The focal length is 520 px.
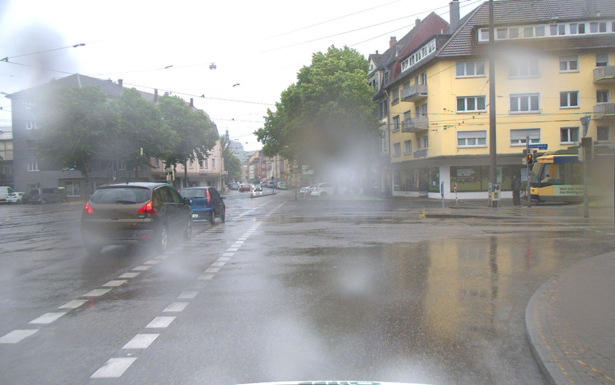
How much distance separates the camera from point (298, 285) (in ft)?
26.7

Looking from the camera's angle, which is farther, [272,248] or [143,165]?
[143,165]

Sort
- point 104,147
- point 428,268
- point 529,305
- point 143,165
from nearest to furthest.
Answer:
point 529,305
point 428,268
point 104,147
point 143,165

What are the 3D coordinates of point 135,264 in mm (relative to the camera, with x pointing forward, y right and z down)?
(10426, -3579, 1440)

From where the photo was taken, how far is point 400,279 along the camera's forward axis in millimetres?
8666

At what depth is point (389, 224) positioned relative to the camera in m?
18.7

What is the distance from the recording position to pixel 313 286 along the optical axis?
801 cm

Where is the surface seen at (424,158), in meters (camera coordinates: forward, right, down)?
(47.60, 10.29, -2.73)

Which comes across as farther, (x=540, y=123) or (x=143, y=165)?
(x=143, y=165)

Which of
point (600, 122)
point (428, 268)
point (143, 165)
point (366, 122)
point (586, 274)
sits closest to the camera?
point (586, 274)

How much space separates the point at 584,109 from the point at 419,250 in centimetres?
3614

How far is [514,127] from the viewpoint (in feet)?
139

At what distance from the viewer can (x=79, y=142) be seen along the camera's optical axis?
5985 cm

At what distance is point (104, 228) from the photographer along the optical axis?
1088cm

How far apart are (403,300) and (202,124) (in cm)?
7491

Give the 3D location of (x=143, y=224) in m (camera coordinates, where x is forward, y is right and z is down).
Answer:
(10.97, -3.60, 0.71)

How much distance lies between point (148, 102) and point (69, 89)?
11183 millimetres

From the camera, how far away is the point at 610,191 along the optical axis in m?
31.5

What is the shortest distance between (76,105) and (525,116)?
47373mm

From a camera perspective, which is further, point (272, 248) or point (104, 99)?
point (104, 99)

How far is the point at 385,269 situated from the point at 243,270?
2652 mm

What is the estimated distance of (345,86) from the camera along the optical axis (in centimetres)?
4726

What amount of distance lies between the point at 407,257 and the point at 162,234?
5544 millimetres
